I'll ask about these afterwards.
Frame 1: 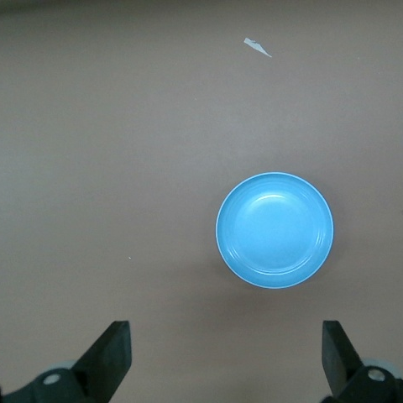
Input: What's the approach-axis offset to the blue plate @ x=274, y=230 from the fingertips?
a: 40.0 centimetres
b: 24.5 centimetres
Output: a
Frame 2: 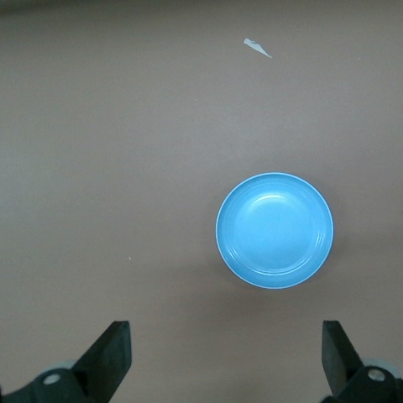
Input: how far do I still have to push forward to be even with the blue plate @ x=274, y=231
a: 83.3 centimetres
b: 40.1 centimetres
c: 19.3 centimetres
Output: b
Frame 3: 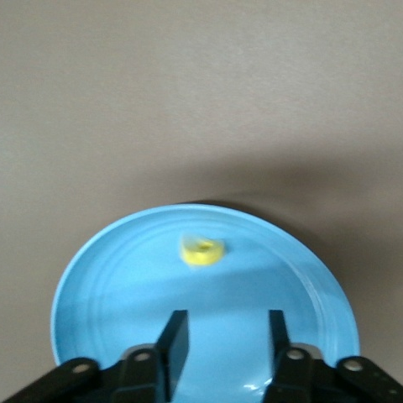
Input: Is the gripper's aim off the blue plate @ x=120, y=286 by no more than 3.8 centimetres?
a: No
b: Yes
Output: a
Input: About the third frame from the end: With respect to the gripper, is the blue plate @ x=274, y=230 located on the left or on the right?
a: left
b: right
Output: b
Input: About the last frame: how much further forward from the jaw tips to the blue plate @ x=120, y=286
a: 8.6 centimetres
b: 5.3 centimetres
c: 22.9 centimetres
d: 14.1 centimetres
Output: b
